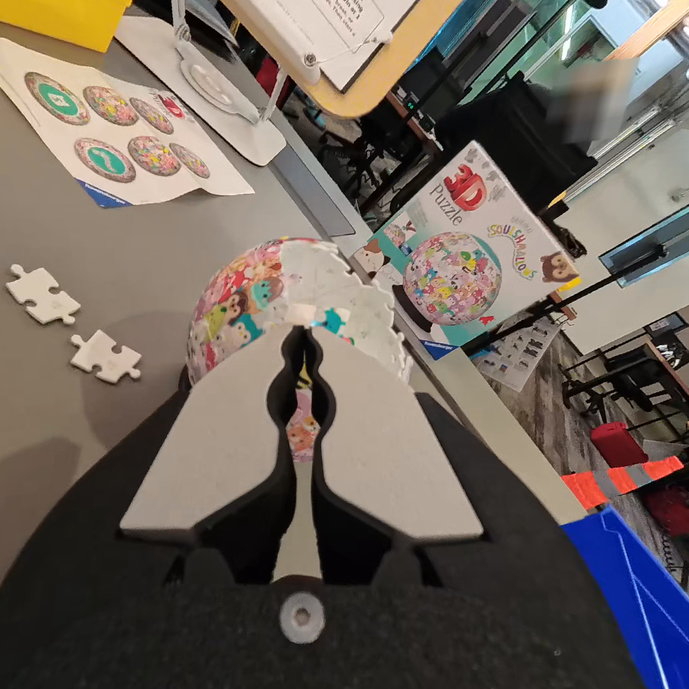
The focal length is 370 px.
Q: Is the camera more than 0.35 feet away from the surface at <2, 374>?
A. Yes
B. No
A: A.
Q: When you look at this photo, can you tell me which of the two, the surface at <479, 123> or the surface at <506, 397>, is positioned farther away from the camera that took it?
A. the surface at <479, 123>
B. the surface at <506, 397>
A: B.
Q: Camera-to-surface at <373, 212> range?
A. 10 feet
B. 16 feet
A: A.
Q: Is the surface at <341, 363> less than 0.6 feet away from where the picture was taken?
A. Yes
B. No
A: A.
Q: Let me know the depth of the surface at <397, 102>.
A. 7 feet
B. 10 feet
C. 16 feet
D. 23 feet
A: A.
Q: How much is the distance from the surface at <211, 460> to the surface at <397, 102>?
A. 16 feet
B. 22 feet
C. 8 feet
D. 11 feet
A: C.
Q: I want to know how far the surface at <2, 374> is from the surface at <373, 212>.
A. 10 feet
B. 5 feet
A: A.
